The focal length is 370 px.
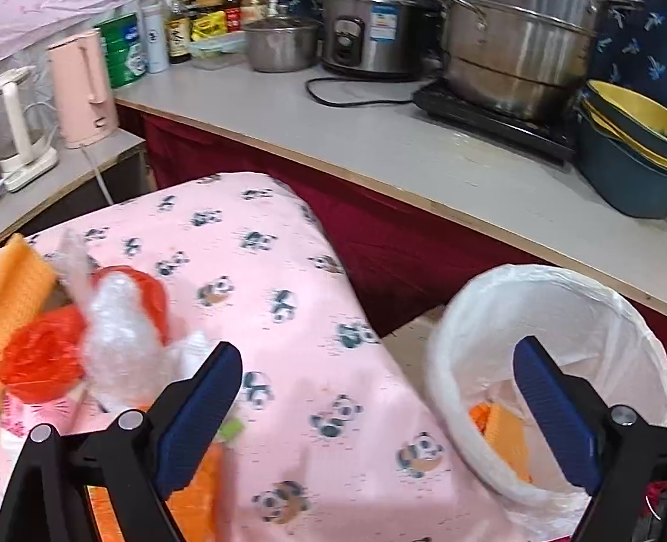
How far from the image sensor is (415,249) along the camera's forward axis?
58.6 cm

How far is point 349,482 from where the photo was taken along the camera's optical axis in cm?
21.8

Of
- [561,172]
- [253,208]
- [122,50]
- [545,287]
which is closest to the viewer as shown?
[545,287]

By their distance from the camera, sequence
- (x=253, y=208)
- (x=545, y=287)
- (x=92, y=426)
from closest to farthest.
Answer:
(x=92, y=426)
(x=545, y=287)
(x=253, y=208)

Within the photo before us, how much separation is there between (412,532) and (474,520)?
43mm

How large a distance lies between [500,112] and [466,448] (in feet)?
1.617

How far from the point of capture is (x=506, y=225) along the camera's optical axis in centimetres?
36.9

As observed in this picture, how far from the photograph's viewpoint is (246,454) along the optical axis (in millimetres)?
234

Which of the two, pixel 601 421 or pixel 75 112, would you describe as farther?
pixel 75 112

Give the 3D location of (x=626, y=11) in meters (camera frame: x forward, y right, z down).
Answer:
(0.461, 0.648, -0.577)

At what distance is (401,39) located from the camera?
24.57 inches

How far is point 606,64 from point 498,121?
0.471 meters

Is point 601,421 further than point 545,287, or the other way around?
point 545,287

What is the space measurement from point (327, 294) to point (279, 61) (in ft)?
2.091

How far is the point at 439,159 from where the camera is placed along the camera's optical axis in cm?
46.6

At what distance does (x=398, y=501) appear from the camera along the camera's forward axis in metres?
0.207

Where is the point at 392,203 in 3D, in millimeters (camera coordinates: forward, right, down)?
(460, 76, -86)

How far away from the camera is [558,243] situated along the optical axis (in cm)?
34.8

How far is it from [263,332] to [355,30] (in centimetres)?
61.0

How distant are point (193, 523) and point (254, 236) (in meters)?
0.287

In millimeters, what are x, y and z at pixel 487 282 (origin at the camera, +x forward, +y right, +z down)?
(324, 144, 13)

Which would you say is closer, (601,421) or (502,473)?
(601,421)

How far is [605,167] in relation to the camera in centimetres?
39.2
